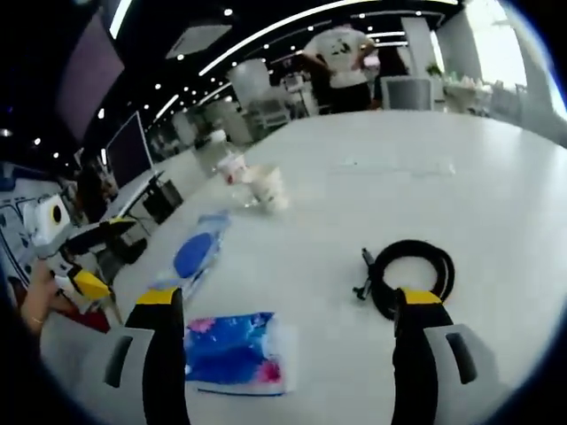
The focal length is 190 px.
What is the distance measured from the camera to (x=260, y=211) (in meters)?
0.38

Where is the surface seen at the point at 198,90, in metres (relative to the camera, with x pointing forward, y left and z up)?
(4.421, 2.665, 3.592)

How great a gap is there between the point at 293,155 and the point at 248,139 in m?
4.04

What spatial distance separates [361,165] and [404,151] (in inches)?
5.05

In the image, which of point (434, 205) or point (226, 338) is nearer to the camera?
point (226, 338)

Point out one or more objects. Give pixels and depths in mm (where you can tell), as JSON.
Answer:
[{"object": "blue-and-pink packet", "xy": [232, 351], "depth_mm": 149}, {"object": "clear packet", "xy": [195, 255]}, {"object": "cable", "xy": [412, 270]}]

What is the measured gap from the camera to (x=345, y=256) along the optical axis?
0.23 meters

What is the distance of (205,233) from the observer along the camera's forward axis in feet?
1.16

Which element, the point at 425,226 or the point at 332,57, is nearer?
the point at 425,226

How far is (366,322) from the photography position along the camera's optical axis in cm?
15.4

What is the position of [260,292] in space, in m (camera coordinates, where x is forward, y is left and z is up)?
(0.226, 0.034, -0.109)

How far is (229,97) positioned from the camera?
474.8 cm

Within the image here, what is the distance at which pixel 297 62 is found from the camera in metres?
2.47

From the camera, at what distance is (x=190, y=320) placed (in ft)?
0.70

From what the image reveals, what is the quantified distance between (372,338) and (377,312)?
0.100 ft

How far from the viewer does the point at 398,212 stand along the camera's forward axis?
25.2 centimetres

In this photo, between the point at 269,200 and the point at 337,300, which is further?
the point at 269,200

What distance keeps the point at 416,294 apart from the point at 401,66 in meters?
1.80
